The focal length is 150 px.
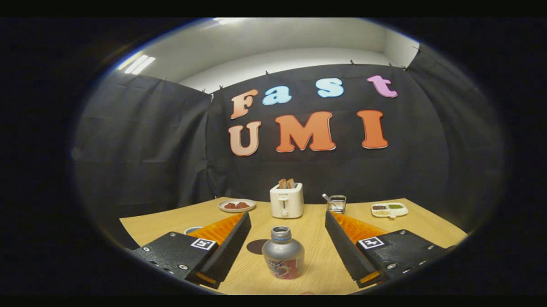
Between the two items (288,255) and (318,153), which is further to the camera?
(318,153)

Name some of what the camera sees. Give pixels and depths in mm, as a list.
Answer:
- bottle (283,260): 167 mm
- smooth wood-grain table (316,265): 232 mm

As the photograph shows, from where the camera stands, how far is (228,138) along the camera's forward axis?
1.146 metres

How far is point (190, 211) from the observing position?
66.6 cm

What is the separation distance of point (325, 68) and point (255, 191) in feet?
3.754

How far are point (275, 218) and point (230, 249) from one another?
579 mm

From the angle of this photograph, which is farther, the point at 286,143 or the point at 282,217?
the point at 286,143

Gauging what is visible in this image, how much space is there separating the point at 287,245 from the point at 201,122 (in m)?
1.271

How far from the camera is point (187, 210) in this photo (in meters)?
0.675

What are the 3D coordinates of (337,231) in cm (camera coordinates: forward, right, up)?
(9.7, 5.2, -7.4)

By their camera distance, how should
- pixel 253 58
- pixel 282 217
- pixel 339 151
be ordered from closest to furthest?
1. pixel 282 217
2. pixel 339 151
3. pixel 253 58

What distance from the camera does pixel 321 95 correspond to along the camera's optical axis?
0.855m

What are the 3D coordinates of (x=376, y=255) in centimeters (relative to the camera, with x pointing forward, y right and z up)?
(4.7, 5.6, -6.4)

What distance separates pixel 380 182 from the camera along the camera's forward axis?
0.696 metres

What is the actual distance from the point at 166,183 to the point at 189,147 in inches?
14.78

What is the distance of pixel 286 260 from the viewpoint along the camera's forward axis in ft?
0.547

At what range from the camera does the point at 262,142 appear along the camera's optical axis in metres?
1.017

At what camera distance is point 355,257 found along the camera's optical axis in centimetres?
5.6
